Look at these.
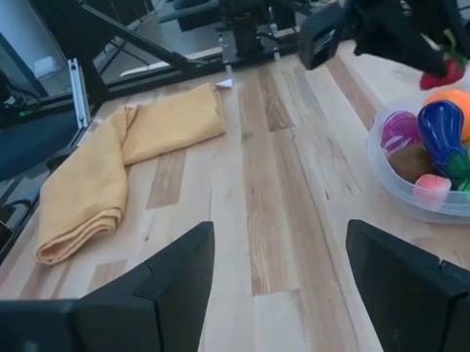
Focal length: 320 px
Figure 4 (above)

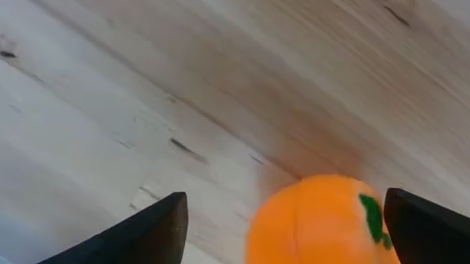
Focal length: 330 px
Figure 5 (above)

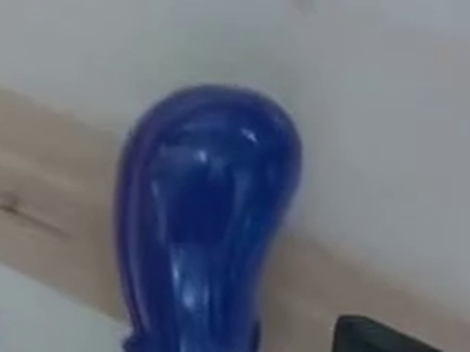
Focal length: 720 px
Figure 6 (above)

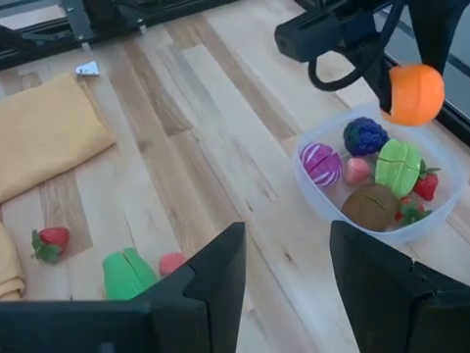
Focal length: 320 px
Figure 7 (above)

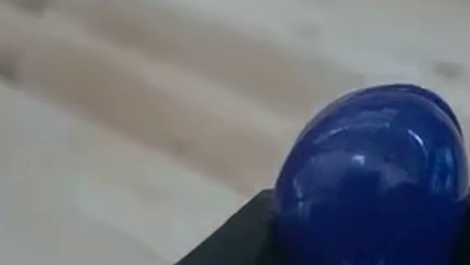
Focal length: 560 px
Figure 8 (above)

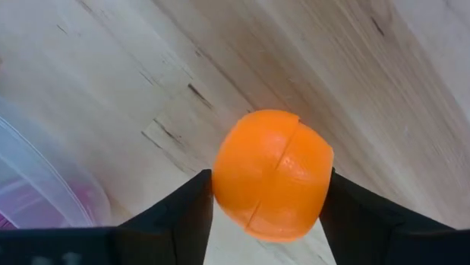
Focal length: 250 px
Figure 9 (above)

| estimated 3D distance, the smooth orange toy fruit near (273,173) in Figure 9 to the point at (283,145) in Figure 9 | 11 mm |
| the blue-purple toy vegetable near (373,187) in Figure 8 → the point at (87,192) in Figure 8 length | 246 mm |
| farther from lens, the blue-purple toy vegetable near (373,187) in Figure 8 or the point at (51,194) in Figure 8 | the point at (51,194) in Figure 8 |
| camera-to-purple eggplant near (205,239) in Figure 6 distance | 142 mm |
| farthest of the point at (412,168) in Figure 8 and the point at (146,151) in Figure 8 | the point at (146,151) in Figure 8 |
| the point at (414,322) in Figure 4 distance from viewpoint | 67 mm |
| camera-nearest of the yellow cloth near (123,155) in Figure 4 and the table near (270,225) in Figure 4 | the table |
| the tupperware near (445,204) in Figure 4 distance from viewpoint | 255 mm |
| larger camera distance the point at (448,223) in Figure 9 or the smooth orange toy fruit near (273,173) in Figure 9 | the point at (448,223) in Figure 9 |
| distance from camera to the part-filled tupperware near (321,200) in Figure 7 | 332 mm |
